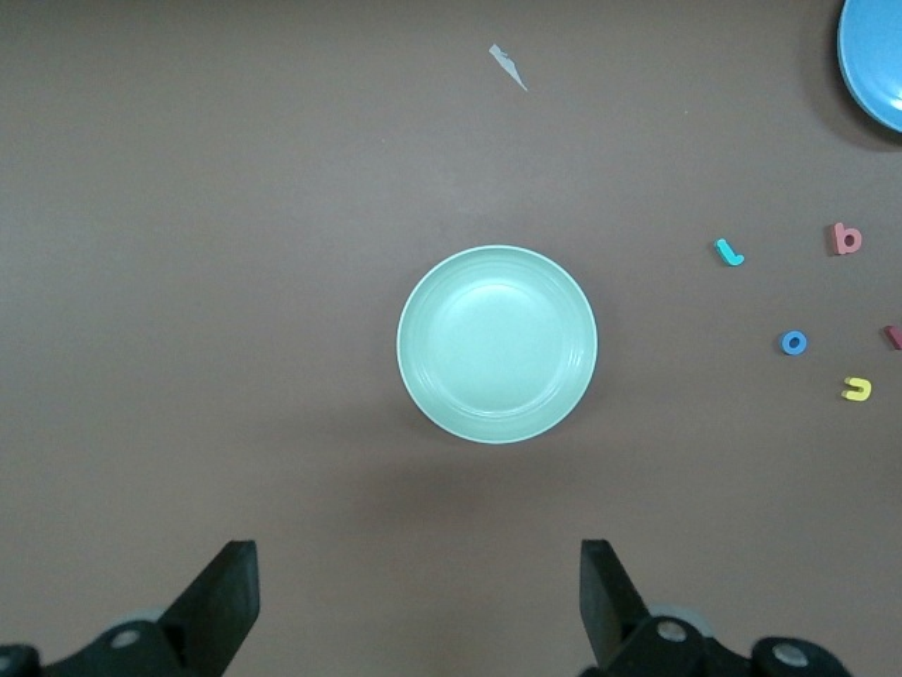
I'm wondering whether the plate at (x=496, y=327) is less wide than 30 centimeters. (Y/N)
Y

